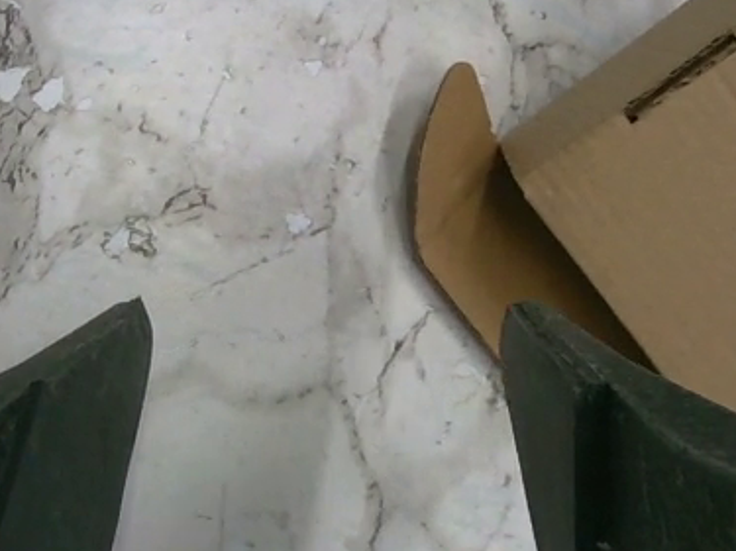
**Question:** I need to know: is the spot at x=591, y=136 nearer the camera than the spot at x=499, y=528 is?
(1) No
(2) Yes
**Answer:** 2

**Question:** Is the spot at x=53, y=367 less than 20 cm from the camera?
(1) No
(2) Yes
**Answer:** 2

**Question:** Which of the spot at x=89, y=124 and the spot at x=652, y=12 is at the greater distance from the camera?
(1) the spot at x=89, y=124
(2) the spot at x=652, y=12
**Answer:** 2

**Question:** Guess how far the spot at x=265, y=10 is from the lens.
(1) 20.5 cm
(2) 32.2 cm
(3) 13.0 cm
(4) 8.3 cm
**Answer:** 1

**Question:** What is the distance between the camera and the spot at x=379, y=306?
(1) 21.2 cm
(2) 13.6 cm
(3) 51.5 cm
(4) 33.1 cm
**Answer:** 1

